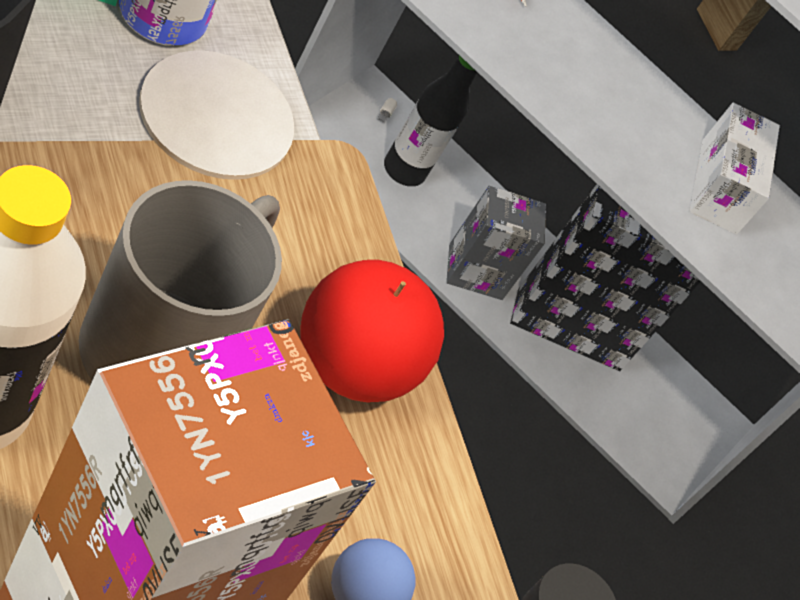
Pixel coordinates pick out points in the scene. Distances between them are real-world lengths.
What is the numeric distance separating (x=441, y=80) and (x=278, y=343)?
1.48m

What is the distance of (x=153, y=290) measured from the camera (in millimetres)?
759

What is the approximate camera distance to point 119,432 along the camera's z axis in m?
0.58

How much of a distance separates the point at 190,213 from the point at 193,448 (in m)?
0.26

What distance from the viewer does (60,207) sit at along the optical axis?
681mm

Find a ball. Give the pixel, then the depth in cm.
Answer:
(373,572), 78.3 cm

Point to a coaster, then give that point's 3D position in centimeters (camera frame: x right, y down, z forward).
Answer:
(216, 115), at (-10.3, -10.3, 95.0)

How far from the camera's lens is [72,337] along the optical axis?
839 millimetres

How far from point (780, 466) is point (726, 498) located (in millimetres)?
108

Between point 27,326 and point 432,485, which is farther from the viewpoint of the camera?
point 432,485

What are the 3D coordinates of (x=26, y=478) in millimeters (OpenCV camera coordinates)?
(-173, 83, 787)

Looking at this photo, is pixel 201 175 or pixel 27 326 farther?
pixel 201 175

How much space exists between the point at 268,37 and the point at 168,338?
0.943ft

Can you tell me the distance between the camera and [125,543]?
601 millimetres

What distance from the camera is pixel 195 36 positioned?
971 mm

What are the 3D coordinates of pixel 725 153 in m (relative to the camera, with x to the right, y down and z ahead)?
(0.354, -0.159, 1.842)

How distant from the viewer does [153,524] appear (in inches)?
22.71

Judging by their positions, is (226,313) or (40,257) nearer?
(40,257)

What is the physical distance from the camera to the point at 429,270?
2117mm
